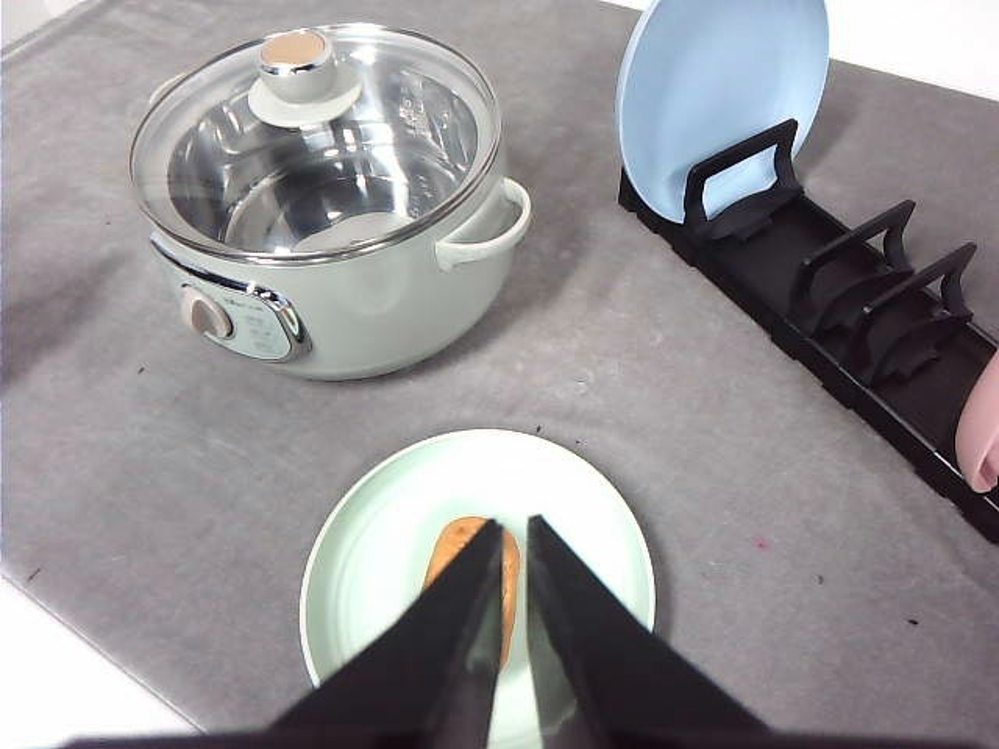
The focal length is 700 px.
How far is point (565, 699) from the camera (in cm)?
8.2
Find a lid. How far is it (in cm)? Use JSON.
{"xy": [314, 144], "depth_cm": 54.9}
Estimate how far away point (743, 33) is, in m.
0.532
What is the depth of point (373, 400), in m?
0.506
